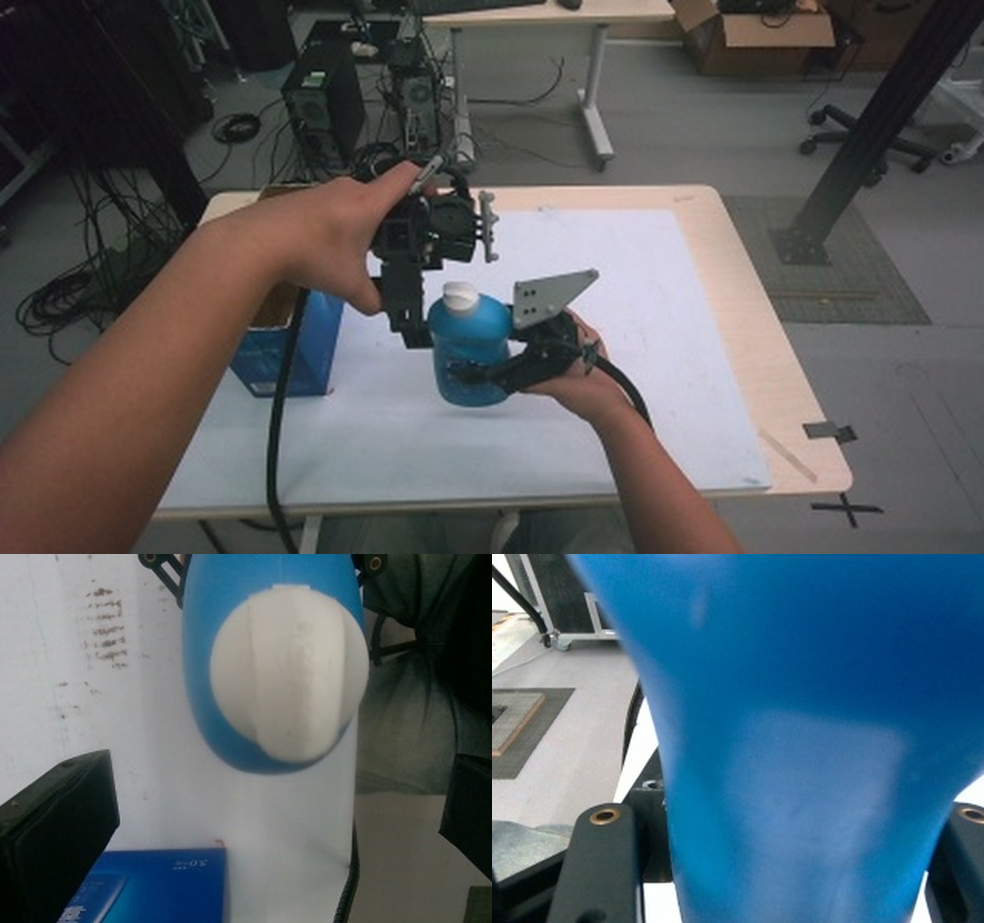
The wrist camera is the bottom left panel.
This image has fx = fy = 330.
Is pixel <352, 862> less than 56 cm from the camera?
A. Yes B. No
A.

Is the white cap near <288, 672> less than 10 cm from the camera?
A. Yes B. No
A.

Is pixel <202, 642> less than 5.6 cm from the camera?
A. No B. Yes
A.

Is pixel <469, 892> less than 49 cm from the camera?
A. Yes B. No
B.

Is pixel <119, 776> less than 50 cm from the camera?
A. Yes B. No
A.

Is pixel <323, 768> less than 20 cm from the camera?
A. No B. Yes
A.

